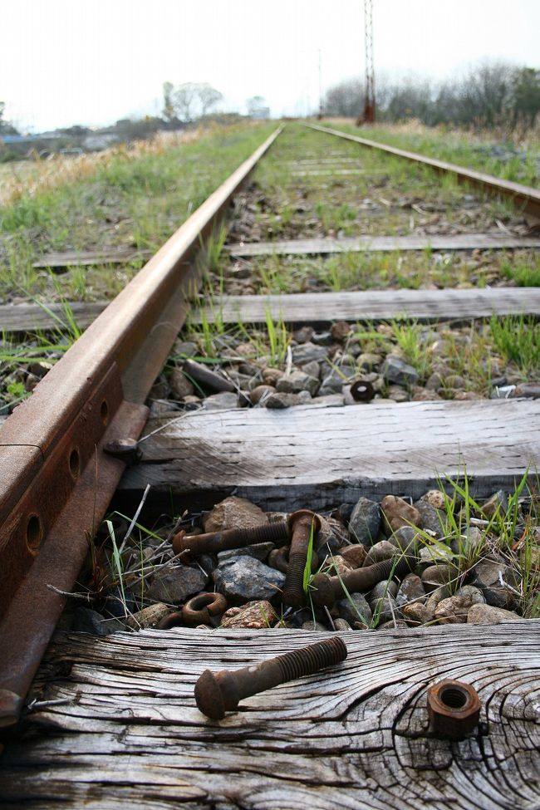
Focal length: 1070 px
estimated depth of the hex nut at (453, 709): 31.3 in
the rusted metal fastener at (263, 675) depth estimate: 32.9 in
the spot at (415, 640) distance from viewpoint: 36.2 in
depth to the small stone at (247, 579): 42.6 in
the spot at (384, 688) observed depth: 33.4 in
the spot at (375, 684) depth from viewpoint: 33.6 in
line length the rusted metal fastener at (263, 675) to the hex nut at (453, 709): 5.8 in
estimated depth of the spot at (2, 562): 35.7 in
